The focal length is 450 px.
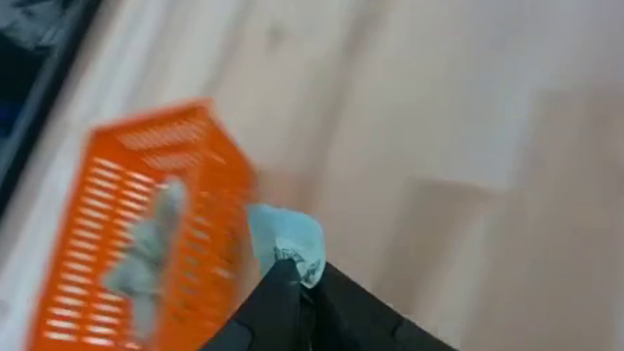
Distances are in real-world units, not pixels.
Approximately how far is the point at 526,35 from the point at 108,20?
0.40m

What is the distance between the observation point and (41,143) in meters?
0.44

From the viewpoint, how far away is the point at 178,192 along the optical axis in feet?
0.86

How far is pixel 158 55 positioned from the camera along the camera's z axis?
38.0cm

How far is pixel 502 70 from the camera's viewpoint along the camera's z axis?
8.55 inches

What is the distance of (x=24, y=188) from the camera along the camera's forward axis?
16.73 inches

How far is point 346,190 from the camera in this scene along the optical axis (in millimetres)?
234

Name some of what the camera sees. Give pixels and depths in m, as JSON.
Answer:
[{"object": "tray", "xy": [140, 274], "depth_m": 0.265}]

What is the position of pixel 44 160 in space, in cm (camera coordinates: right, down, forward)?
(-26.6, -1.6, 42.4)

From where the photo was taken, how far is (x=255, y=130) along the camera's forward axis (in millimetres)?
285

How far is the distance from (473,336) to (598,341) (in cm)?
4.0

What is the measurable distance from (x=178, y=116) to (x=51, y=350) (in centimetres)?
15.3

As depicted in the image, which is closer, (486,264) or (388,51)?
(486,264)

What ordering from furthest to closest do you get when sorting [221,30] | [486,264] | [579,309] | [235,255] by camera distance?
[221,30]
[235,255]
[486,264]
[579,309]

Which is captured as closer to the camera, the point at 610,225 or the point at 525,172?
the point at 610,225

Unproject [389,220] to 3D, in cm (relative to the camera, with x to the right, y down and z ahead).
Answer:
(3.5, 2.1, 21.6)

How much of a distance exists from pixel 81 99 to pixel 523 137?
39.0cm

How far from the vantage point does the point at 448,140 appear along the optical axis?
0.22 metres
